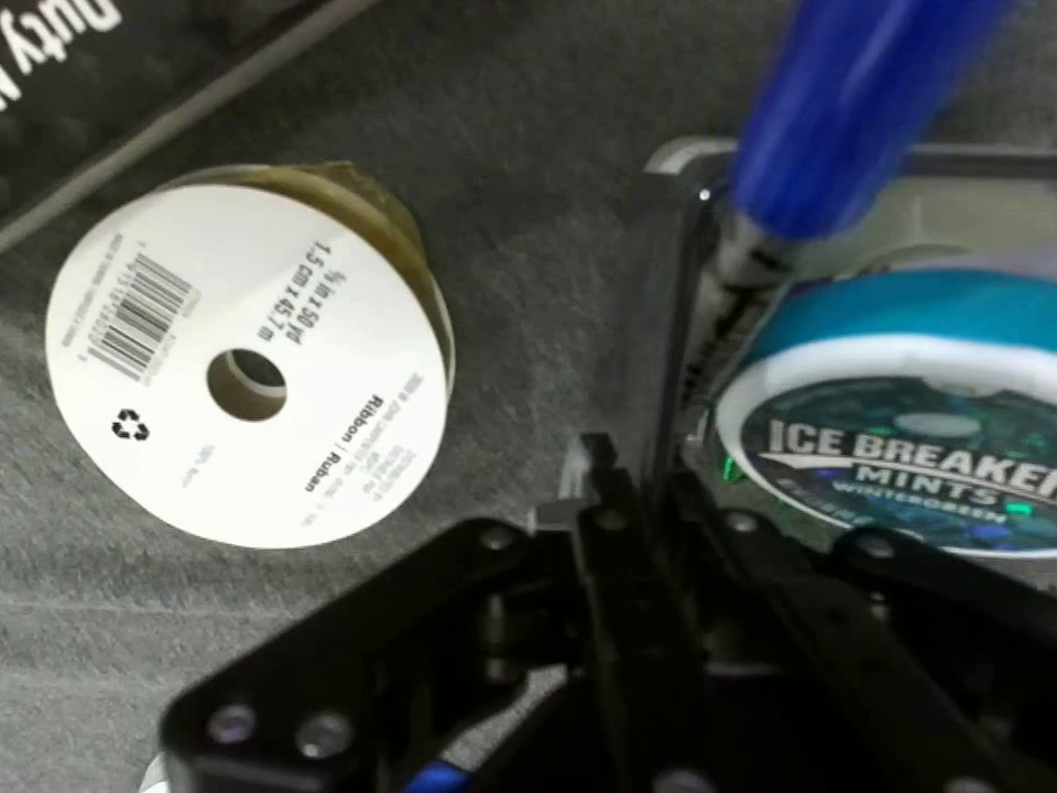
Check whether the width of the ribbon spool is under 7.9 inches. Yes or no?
Yes

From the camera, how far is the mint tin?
Around 5.8 inches

